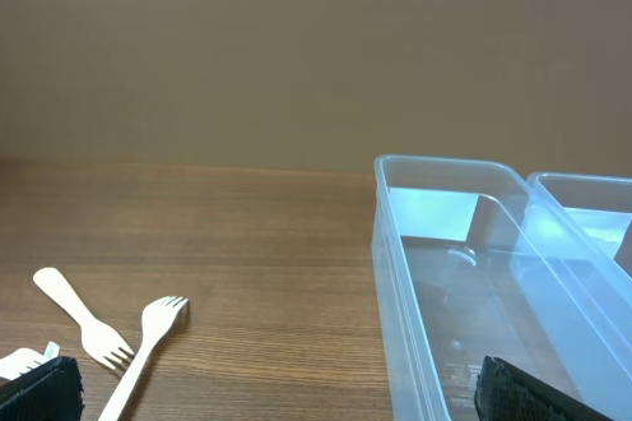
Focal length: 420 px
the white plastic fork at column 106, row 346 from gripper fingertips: 25.9 cm
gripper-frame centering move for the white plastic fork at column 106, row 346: left by 13.2 cm / down by 14.3 cm
